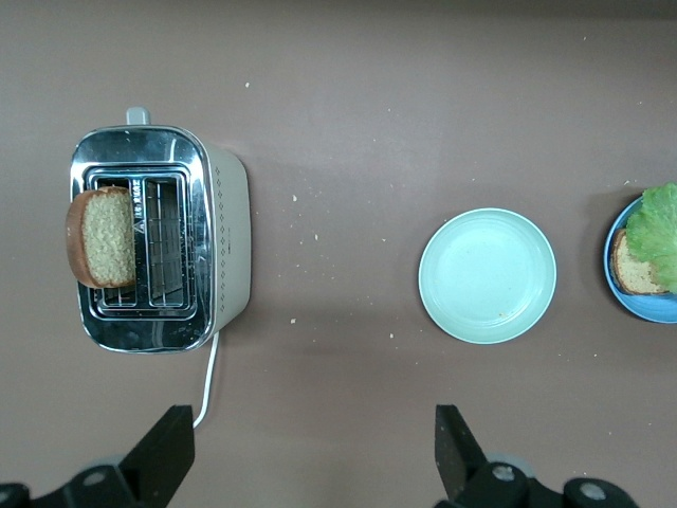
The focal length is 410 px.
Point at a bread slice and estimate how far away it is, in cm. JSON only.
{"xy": [99, 230], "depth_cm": 40.9}
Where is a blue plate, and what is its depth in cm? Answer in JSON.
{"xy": [488, 270], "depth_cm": 60.0}
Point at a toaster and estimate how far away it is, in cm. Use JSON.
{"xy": [186, 184], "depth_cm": 42.6}
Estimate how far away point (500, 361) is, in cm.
62.1
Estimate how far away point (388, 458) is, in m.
0.642
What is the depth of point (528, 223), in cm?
58.1
